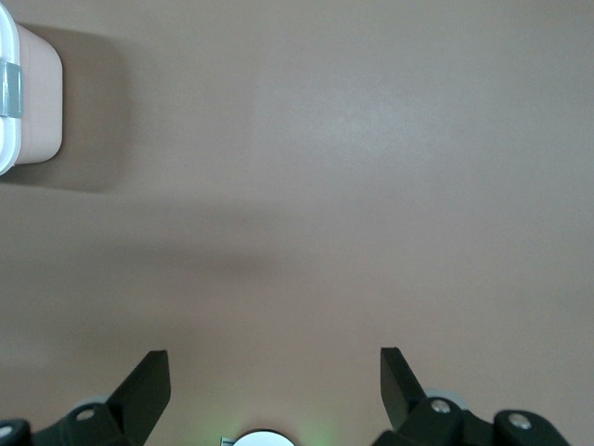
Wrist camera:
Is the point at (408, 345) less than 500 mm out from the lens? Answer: no
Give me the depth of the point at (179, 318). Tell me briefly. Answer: The estimated depth of the point at (179, 318) from the camera is 665 mm.
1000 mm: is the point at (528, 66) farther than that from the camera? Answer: no
